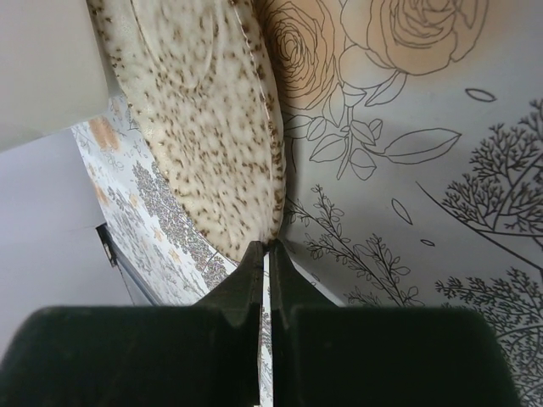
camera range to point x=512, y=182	3 inches
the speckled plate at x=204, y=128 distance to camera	6 inches
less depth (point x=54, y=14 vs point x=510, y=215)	point x=510, y=215
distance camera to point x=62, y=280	22 inches
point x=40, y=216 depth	19 inches
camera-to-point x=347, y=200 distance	4 inches
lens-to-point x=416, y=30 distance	3 inches
